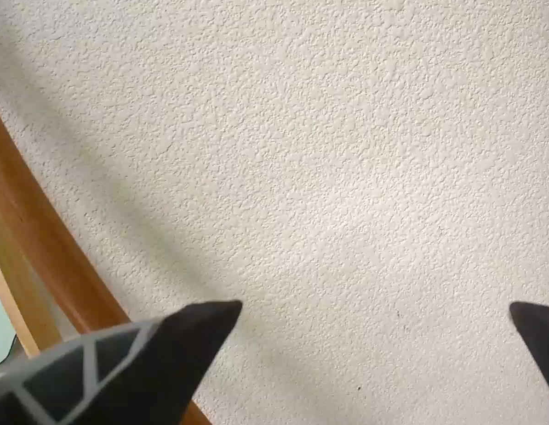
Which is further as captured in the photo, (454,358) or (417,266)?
(454,358)

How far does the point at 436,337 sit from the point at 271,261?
0.562ft

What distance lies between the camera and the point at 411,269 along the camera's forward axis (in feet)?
1.223

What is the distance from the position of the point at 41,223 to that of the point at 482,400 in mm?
422

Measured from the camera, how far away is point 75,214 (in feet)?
1.181

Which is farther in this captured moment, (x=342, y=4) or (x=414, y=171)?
(x=414, y=171)

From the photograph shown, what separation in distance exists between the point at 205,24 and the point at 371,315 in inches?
10.64

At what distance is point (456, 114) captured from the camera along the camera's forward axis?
326mm

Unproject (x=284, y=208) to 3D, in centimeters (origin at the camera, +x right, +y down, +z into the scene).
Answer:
(0.6, -0.3, 35.5)

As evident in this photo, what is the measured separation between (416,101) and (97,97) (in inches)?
9.14

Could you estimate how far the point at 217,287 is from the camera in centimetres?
38.0

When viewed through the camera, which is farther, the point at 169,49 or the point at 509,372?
the point at 509,372

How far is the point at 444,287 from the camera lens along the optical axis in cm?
37.8

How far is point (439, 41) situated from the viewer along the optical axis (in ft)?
1.008

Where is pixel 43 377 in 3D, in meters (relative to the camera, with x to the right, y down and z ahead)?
(-0.039, 0.028, 0.078)

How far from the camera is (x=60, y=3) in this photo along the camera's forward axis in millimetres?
308

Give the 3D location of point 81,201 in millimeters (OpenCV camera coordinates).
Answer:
(-147, -8, 356)

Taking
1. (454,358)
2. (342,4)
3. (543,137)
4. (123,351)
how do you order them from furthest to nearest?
(454,358) > (543,137) > (342,4) > (123,351)

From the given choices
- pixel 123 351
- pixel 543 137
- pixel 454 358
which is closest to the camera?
pixel 123 351

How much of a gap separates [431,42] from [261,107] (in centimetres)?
13.5

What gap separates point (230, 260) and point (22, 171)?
15.9 centimetres

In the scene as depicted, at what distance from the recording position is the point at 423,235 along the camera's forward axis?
362mm

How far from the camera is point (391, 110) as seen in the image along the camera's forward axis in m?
0.327
